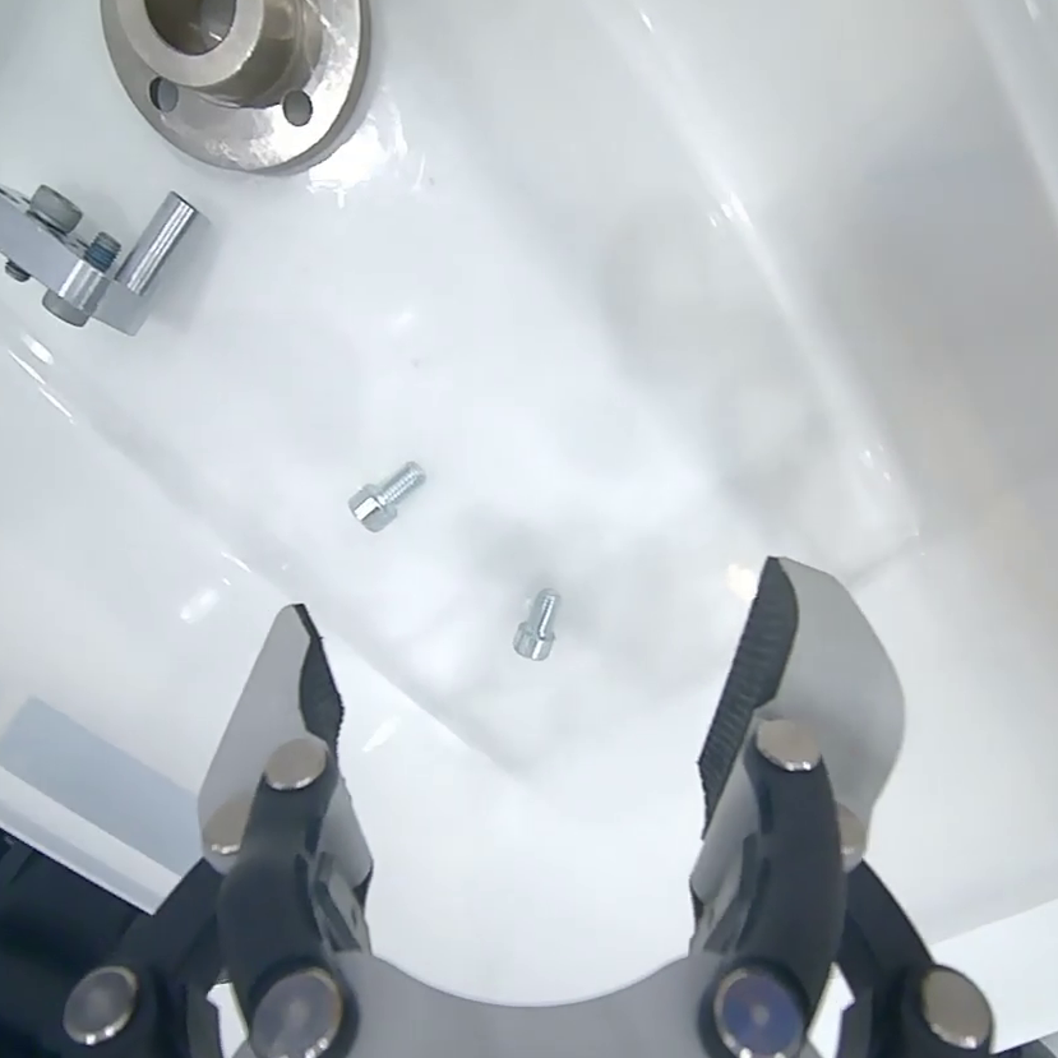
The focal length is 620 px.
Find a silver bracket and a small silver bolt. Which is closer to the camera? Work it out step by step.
Silver bracket: at (84, 282), depth ~ 13.5 cm
Small silver bolt: at (374, 502), depth ~ 17.9 cm
Depths: 13.5 < 17.9
Answer: silver bracket
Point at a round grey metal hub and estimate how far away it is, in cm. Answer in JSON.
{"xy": [232, 10], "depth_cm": 12.0}
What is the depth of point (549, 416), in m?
0.171
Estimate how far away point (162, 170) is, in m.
0.141
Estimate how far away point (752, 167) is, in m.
0.138
